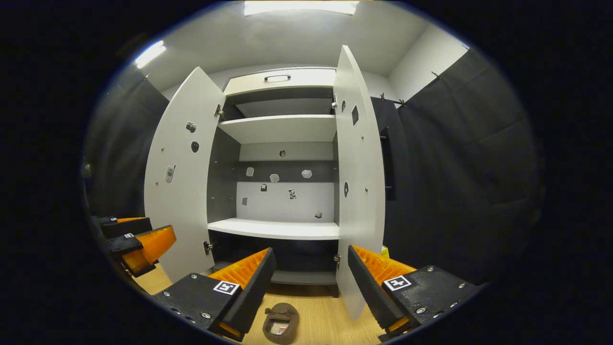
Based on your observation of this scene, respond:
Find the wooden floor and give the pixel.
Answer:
[325,316]

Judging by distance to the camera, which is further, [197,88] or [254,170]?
[254,170]

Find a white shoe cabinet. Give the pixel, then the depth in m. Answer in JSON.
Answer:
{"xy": [278, 229], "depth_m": 0.498}

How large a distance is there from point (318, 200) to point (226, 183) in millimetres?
446

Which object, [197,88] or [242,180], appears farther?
[242,180]

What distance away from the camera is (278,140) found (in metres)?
0.73

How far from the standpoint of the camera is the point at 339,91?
39.9 centimetres

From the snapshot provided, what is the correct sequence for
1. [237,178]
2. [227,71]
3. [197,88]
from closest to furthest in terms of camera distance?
1. [197,88]
2. [237,178]
3. [227,71]

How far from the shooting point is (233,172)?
0.69 metres

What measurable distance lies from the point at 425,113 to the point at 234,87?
1126mm

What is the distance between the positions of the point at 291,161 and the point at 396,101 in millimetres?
1063

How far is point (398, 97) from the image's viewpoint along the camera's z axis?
1.40 meters

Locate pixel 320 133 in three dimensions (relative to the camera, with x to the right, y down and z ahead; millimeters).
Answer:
(58, -218, 658)

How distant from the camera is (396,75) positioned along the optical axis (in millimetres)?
1339

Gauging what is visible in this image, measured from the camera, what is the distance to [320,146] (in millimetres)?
771

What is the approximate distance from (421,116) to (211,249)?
4.639 ft

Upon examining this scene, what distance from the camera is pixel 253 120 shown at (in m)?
0.51

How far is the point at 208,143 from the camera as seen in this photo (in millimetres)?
453

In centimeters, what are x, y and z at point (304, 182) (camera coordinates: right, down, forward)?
(-1.4, 3.6, 74.7)
